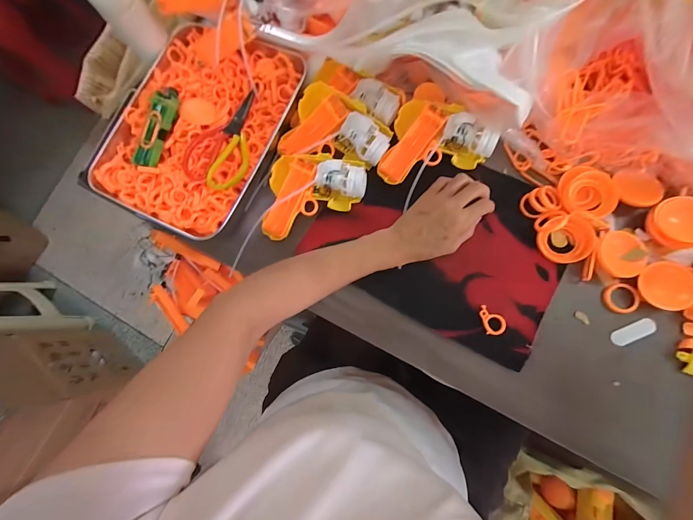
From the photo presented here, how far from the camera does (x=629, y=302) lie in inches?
14.08

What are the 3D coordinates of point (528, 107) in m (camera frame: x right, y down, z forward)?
(0.217, -0.181, 0.355)

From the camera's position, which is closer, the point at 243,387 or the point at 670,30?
the point at 670,30

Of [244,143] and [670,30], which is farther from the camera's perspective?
[244,143]

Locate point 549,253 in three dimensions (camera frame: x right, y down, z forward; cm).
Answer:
(25.7, -0.9, 37.7)

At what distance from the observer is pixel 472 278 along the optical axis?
38.7 centimetres

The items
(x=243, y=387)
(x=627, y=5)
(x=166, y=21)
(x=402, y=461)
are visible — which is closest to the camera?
(x=402, y=461)

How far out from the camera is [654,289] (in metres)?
0.345

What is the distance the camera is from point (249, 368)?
58.5cm

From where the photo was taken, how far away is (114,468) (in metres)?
0.165

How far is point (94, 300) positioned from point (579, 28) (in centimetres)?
172.5

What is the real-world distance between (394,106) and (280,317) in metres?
0.319

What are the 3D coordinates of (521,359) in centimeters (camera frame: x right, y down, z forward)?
(20.8, 11.8, 35.5)

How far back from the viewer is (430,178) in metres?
0.404

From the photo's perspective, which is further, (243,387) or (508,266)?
(243,387)

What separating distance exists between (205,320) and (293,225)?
18.7 cm

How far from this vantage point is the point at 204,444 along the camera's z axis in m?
0.225

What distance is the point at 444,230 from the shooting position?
354mm

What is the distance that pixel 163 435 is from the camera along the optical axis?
205 millimetres

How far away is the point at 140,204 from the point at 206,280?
15.6cm

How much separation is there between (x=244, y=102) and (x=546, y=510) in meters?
1.012

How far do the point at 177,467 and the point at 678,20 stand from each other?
0.555m

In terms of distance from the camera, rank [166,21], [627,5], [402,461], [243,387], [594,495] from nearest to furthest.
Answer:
[402,461] → [627,5] → [166,21] → [594,495] → [243,387]
